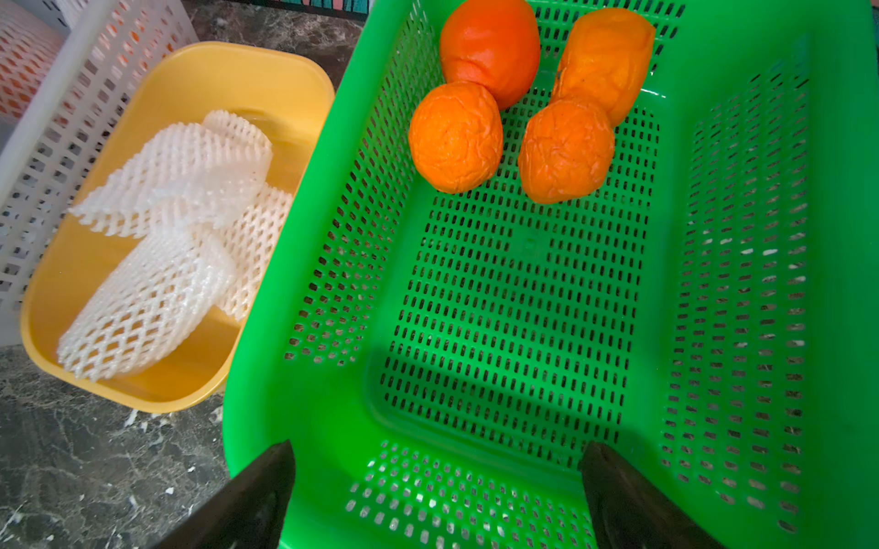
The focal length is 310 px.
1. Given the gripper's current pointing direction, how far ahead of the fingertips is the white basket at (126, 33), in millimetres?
Approx. 214 millimetres
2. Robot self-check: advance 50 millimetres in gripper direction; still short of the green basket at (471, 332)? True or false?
True
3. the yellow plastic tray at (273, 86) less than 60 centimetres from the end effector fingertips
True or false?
True
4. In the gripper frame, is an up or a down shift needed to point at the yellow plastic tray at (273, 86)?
Up
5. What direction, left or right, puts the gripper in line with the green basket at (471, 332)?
Right
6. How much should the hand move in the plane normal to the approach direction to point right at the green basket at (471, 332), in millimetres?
Right: 25 millimetres / down: 46 millimetres
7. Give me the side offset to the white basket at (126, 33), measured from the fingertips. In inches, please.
Left: 9.1 inches
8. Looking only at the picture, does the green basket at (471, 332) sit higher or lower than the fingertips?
Higher
